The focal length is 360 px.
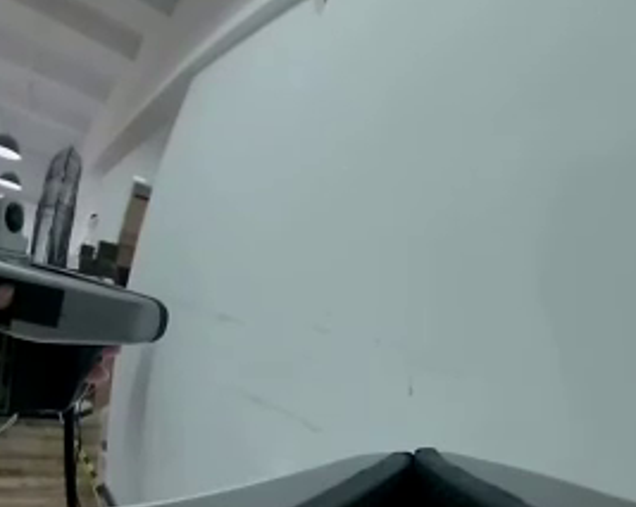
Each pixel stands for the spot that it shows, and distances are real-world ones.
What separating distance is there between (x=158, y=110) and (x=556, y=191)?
108.59 inches

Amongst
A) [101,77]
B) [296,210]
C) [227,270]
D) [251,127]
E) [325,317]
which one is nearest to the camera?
[325,317]

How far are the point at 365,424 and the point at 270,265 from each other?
0.444 metres

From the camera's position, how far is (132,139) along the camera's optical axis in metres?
3.187

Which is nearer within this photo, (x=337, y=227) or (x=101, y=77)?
(x=337, y=227)

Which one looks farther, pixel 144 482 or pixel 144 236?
pixel 144 236

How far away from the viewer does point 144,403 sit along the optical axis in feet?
4.342

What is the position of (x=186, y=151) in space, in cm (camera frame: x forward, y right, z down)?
(162.4, -59.7, -45.5)

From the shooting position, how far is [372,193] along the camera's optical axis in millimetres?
681

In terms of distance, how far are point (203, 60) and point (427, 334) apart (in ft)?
6.239

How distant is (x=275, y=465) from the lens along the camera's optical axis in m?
0.700

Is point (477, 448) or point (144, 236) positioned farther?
point (144, 236)

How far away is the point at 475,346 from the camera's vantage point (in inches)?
17.92

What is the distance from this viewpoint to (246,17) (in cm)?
144.8

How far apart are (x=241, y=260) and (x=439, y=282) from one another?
59.6cm

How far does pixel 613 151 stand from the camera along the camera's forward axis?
1.218 feet

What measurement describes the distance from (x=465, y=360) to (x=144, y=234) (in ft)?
5.660

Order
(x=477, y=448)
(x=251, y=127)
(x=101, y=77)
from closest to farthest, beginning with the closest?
(x=477, y=448), (x=251, y=127), (x=101, y=77)

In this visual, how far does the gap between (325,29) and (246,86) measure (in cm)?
41.2

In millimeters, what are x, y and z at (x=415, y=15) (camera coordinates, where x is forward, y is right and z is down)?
(749, 204, -569)

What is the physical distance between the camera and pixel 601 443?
301mm

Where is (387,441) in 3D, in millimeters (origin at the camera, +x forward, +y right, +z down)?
(522, 99, 298)

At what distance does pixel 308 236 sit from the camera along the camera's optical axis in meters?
0.791
